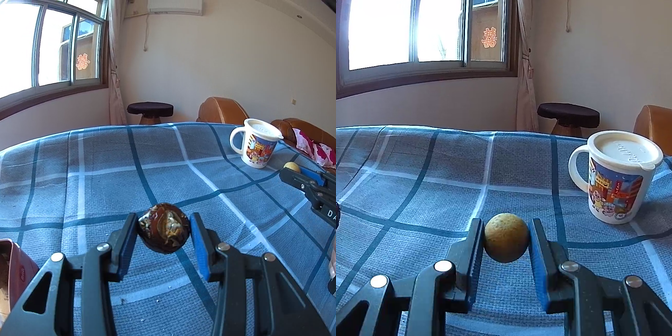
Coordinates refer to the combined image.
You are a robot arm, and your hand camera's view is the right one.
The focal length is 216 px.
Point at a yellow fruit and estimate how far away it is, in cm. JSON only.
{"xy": [506, 236], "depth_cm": 10.3}
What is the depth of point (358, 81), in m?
1.011
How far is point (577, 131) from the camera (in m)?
1.932
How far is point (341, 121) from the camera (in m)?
0.969
